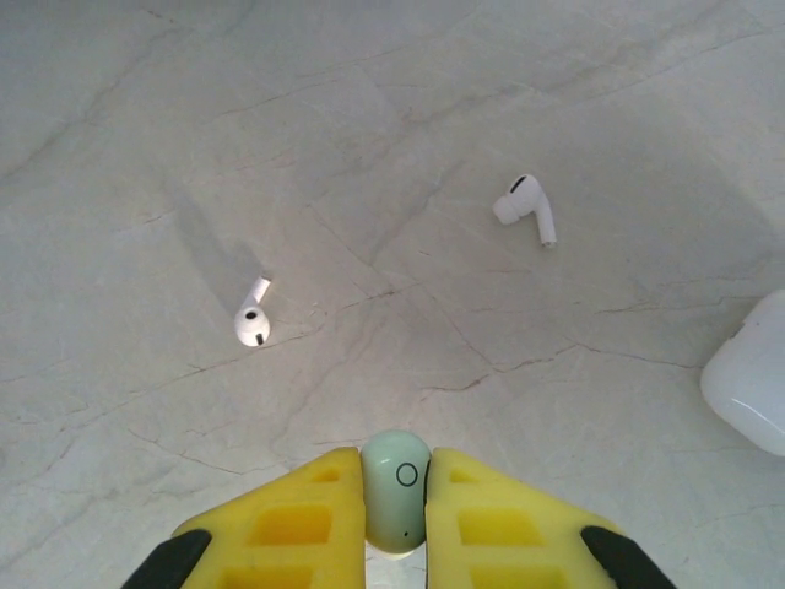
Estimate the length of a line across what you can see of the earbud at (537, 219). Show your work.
Actual span ≈ 2.7 cm
Edges: (509, 191), (554, 236)
Apparent span = √((554 − 509)² + (236 − 191)²) = 64 px
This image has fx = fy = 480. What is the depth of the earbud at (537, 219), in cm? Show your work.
Distance from the camera = focal length × actual span ÷ apparent span = 480 × 2.7 ÷ 64 = 20.2 cm
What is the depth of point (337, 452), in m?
0.089
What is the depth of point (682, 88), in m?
0.213
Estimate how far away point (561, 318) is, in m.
0.206
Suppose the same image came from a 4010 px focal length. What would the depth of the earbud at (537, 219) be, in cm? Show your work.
Distance from the camera = focal length × actual span ÷ apparent span = 4010 × 2.7 ÷ 64 = 169.2 cm
